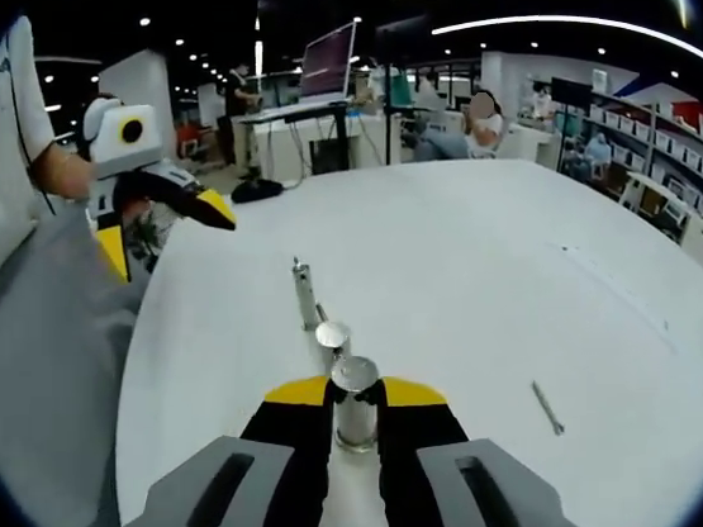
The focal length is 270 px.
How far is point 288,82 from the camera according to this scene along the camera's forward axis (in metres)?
4.251

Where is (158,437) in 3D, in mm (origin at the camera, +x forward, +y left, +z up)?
(130, 144, -132)

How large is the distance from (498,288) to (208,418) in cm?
29.9

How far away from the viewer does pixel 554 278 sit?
0.268 m

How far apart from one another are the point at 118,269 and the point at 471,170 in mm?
763

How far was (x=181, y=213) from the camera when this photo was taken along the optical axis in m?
0.209

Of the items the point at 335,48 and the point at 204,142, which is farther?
the point at 204,142

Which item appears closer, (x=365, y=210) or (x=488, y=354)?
(x=488, y=354)

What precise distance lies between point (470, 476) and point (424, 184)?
0.563 meters

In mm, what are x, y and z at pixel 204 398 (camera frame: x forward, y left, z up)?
(167, 113, -105)

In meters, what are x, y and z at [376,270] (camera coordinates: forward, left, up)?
(0.300, -0.028, -0.008)

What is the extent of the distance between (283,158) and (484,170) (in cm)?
163.1

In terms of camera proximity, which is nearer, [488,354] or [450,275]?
[488,354]

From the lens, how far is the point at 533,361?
7.08 inches

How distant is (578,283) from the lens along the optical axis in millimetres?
255

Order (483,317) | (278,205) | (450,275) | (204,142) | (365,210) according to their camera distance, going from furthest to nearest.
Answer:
(204,142) > (278,205) > (365,210) > (450,275) > (483,317)

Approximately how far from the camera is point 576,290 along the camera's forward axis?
244mm

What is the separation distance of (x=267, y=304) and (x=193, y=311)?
0.086 m

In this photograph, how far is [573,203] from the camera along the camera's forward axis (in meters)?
0.488

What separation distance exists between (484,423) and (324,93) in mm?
831

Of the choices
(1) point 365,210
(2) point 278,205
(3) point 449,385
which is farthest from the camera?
(2) point 278,205

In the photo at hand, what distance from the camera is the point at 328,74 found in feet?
2.117

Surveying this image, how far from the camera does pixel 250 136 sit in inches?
126.19
